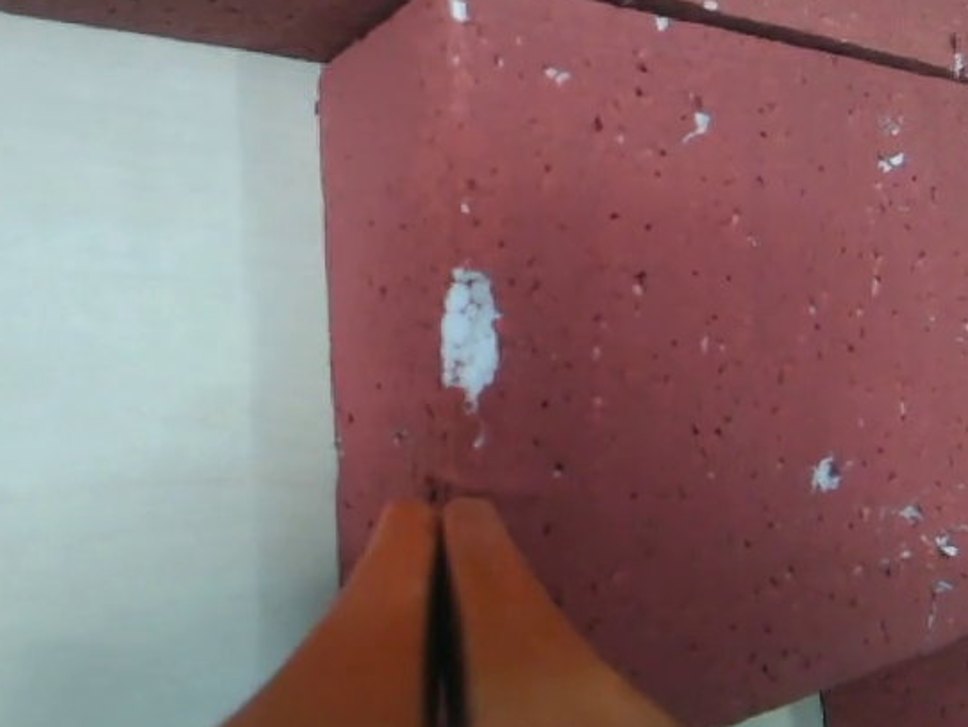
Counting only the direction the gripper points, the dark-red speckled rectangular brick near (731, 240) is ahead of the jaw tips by 0.039 meters.
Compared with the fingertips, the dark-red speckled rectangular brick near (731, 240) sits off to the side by 0.048 meters right.
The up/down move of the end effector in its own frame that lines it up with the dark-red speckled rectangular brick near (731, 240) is 0.036 meters up.
